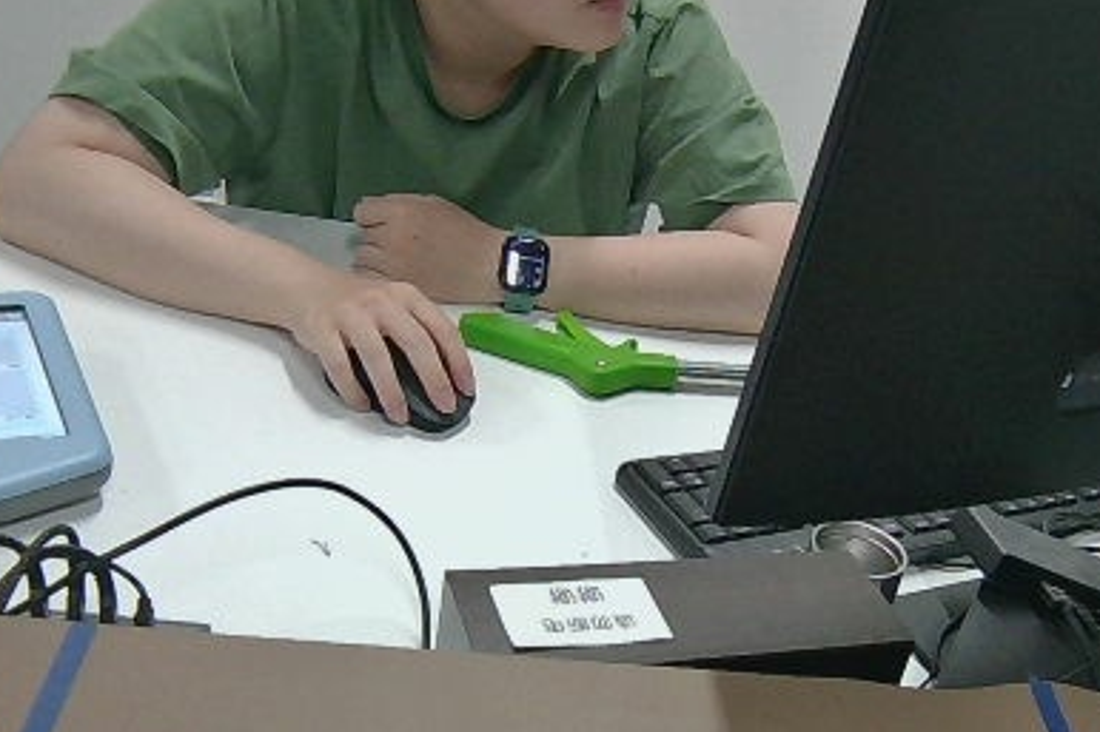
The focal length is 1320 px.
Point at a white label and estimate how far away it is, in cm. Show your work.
Position in the image: (562, 613)
Edges: (501, 617), (657, 608)
Apparent size = sqrt((657 - 501)^2 + (617 - 608)^2) = 156 px
Real size ≈ 7.8 cm
Depth = focal length * real size / apparent size = 1320 * 7.8 / 156 = 66.0 cm
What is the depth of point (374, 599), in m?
0.718
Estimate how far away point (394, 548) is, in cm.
75.8
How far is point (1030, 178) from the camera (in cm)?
54.1
